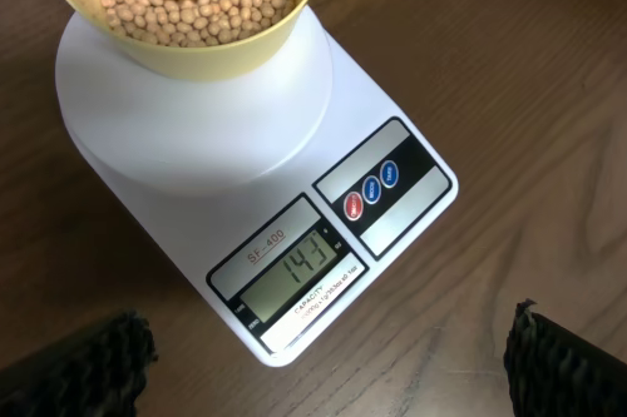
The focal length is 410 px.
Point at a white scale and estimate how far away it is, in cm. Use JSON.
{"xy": [284, 190], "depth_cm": 22.0}
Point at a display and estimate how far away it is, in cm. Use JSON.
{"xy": [309, 258], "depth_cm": 21.7}
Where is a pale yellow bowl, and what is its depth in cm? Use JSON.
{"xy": [220, 61], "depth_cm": 17.2}
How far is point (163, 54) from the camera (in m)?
0.160
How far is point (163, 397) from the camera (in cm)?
20.5
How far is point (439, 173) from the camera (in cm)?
24.4
